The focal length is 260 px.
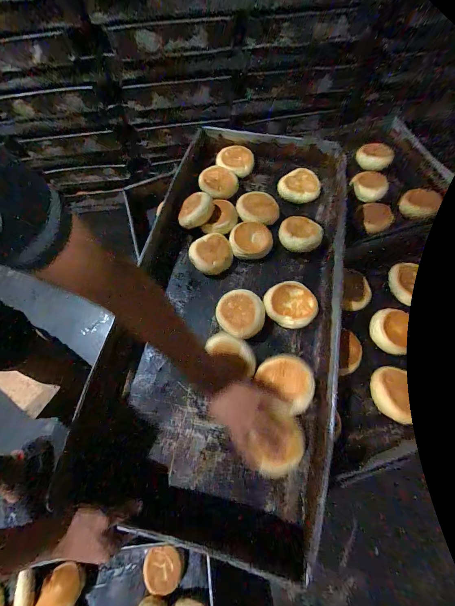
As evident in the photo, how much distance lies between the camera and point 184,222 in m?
0.585

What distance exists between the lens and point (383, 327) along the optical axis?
523 mm

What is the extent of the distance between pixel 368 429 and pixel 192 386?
1.142ft

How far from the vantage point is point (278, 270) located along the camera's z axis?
21.48 inches

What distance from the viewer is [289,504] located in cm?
38.3

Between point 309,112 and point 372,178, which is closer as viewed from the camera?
point 309,112

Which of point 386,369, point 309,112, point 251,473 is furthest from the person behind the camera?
point 309,112

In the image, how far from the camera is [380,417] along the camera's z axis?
491 mm

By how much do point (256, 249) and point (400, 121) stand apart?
506 mm

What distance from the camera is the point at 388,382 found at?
0.466 m

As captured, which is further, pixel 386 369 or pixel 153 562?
pixel 153 562

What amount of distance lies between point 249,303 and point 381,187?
1.644 feet

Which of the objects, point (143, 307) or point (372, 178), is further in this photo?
point (372, 178)

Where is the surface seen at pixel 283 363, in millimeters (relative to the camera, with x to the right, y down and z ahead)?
(97, 104, 444)

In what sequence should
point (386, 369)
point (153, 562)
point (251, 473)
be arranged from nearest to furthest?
point (251, 473), point (386, 369), point (153, 562)

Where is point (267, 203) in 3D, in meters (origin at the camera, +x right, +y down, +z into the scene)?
(0.090, -0.222, 0.578)

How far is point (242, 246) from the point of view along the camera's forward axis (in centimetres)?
55.0

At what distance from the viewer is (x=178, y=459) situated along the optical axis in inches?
16.13

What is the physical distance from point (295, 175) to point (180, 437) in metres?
0.595

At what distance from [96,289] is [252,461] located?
42.8 centimetres

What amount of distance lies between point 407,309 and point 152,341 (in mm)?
530

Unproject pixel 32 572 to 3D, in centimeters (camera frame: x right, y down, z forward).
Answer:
(-44.2, 61.2, 58.8)

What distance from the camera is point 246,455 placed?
40.7 cm
